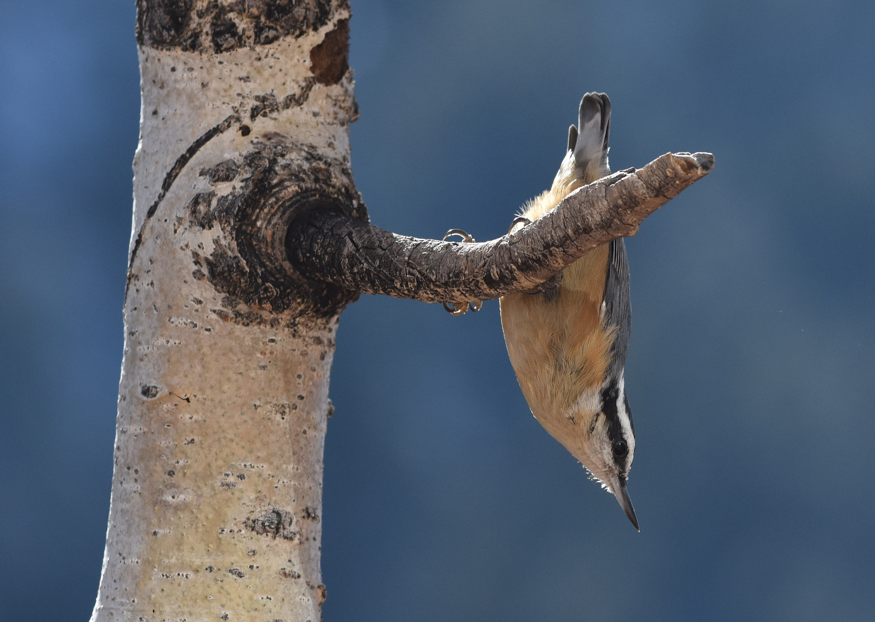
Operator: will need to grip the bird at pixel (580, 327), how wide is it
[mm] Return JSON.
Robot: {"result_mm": 32}
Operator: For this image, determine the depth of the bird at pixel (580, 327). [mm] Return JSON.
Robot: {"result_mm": 305}
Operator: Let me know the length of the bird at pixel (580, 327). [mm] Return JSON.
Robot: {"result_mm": 110}
